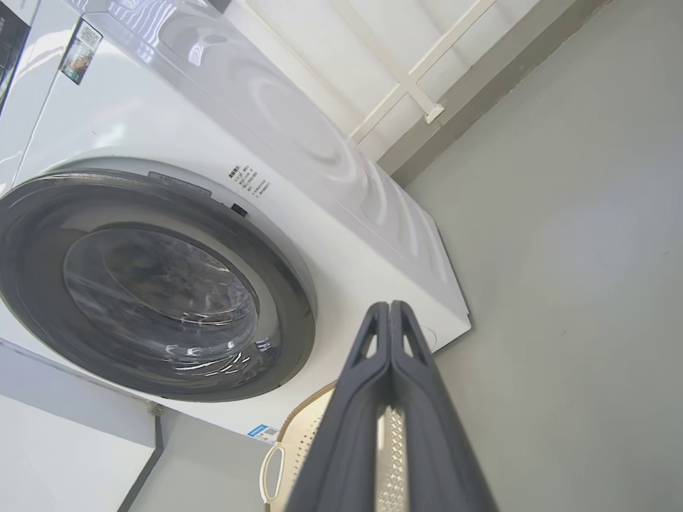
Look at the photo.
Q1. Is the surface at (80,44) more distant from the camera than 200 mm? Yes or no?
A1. yes

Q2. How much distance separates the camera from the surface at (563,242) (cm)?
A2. 57.0 cm, roughly.

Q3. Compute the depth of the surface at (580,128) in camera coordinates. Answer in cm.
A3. Around 70.0 cm.

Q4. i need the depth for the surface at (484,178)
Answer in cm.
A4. Maybe 88.5 cm.

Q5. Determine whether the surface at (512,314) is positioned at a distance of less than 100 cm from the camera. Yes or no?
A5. yes

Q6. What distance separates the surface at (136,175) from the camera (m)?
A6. Maybe 0.394 m.

